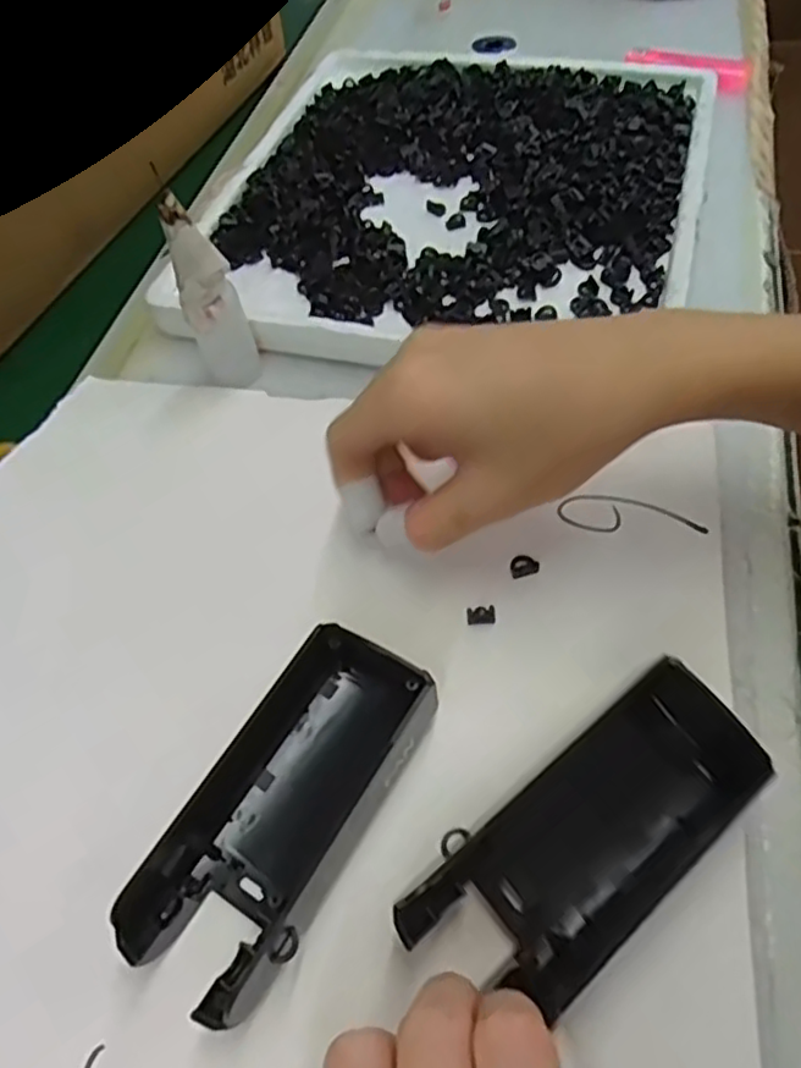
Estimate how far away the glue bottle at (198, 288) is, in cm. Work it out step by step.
Opposite edges: (152, 163), (231, 386)
Real span ≈ 10.2 cm
Span in the image = √((231 − 152)² + (386 − 163)²) = 237 px
Focal length ≈ 740 px
Depth = focal length × real span / span in the image = 740 × 10.2 / 237 = 31.8 cm
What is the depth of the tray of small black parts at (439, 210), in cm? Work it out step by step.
Opposite edges: (200, 217), (696, 239)
Real span ≈ 27.5 cm
Span in the image = √((696 − 200)² + (239 − 217)²) = 496 px
Depth = focal length × real span / span in the image = 740 × 27.5 / 496 = 41.0 cm
